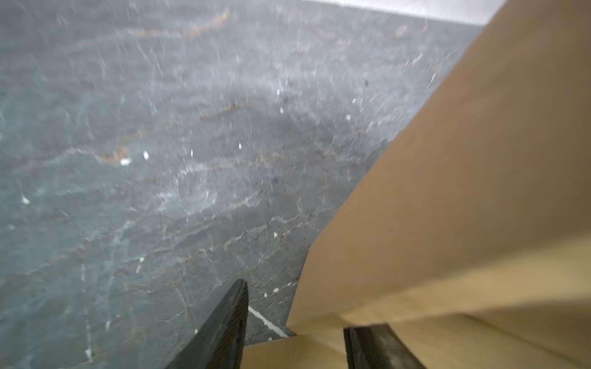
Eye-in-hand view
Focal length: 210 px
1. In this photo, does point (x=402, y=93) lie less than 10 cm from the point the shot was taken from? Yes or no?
no
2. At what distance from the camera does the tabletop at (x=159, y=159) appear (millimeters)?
166
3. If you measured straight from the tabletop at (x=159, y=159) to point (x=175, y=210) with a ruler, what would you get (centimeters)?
4.4
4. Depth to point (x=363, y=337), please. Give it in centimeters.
6.3
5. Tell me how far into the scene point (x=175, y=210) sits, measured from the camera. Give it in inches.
5.9
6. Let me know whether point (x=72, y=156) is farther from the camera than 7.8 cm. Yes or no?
yes
